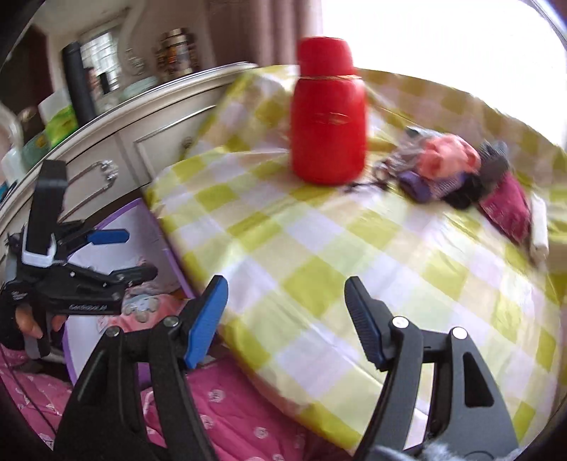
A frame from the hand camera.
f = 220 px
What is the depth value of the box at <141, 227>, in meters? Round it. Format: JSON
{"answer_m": 0.40}
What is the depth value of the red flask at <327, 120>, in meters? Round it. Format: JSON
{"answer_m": 0.27}
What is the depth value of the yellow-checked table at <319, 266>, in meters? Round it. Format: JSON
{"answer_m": 0.23}
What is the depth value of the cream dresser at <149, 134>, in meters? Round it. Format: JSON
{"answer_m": 0.38}
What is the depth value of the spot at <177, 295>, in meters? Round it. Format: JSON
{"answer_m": 0.33}
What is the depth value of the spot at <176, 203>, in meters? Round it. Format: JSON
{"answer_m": 0.34}
